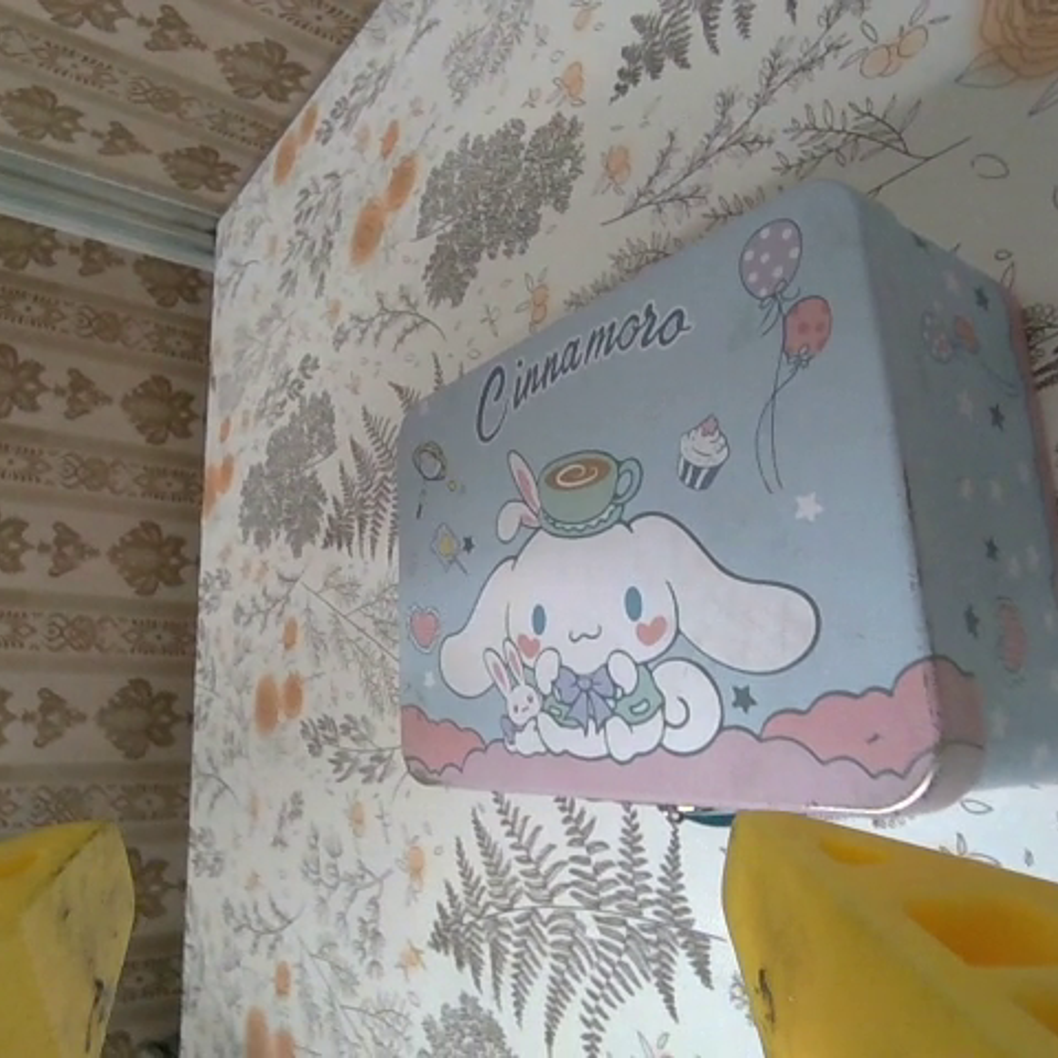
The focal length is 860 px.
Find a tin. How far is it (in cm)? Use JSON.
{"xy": [697, 532], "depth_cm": 19.3}
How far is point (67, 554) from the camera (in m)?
0.741
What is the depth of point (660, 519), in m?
0.203
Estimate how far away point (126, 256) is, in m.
0.819
